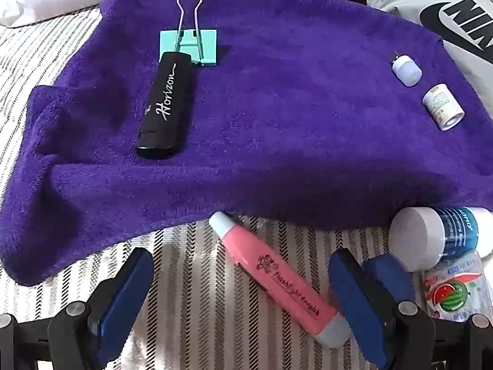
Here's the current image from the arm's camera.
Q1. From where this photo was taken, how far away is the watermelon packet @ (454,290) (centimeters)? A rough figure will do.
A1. 11 cm

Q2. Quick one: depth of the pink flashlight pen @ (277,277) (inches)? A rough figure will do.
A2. 5 in

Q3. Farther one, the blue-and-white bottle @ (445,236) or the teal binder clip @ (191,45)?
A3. the teal binder clip

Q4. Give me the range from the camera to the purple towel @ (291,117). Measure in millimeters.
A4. 174 mm

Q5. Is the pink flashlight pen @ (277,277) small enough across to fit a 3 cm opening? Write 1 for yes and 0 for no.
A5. 1

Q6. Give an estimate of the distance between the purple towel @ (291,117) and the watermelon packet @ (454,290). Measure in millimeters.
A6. 145 mm

